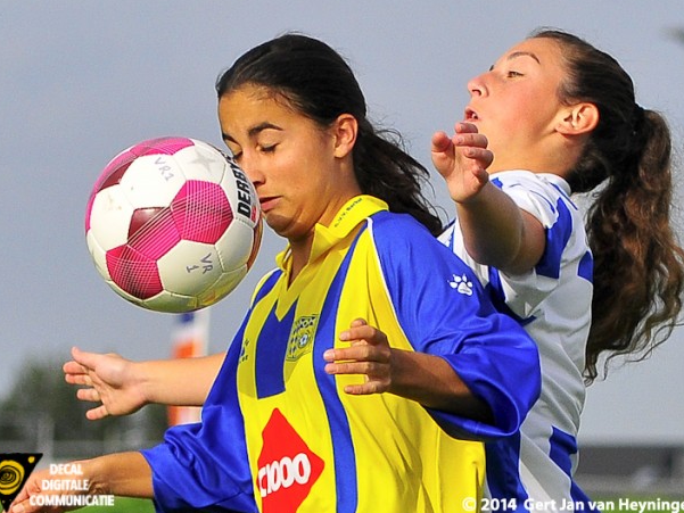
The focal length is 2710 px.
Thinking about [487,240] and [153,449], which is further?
[153,449]

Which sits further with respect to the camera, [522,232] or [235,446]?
[235,446]

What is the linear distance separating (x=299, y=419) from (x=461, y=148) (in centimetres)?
117

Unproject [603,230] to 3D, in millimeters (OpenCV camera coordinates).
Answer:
(725, -73, 7520)

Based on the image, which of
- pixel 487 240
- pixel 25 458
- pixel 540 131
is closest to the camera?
pixel 487 240

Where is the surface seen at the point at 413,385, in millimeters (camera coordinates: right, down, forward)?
(144, 258, 5442)

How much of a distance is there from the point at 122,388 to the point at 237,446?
0.77 meters

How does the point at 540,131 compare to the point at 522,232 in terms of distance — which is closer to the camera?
the point at 522,232

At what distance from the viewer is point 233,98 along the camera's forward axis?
6.86 metres

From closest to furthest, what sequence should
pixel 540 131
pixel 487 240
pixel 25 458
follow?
pixel 487 240, pixel 540 131, pixel 25 458

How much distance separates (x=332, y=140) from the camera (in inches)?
271

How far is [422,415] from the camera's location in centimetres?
627

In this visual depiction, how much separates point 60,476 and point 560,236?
1553 mm

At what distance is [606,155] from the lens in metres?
7.34

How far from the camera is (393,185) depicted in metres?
7.24

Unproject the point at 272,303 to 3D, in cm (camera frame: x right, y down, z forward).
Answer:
(-19, 13, 729)

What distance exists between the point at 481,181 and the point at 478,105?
1.43 metres

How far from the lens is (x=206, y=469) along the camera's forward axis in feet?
24.1

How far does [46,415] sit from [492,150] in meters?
33.1

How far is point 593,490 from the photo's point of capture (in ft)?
59.2

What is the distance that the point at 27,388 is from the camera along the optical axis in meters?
44.5

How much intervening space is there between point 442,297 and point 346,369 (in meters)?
0.70

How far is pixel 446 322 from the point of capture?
585 cm
